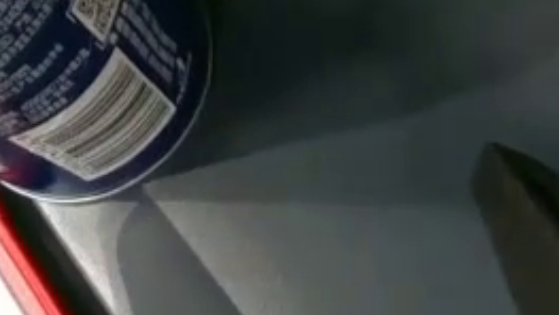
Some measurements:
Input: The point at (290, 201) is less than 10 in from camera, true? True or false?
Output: True
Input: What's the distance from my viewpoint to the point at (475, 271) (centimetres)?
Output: ~13.8 cm
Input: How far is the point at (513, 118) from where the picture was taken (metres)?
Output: ~0.145 m
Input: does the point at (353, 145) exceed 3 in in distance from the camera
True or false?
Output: True
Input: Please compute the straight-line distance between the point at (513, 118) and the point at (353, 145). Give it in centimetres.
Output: ~3.0 cm
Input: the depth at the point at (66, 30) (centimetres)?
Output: ~9.8 cm
